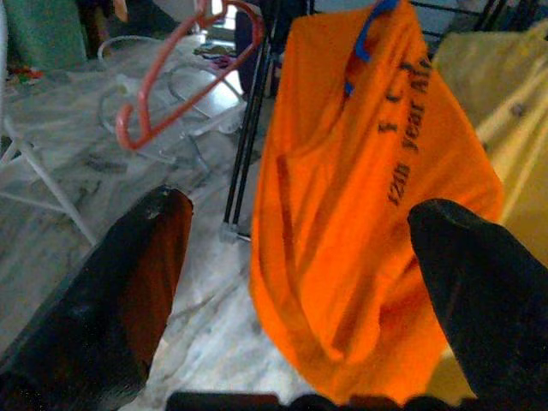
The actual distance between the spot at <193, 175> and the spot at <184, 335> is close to 24.7in.
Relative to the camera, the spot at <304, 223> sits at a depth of 16.4in.
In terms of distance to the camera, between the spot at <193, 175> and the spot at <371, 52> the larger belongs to the spot at <193, 175>.
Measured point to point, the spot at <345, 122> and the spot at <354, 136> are 0.9in apart.
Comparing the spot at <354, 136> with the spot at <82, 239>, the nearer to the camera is the spot at <354, 136>.
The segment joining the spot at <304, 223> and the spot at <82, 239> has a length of 33.7in.
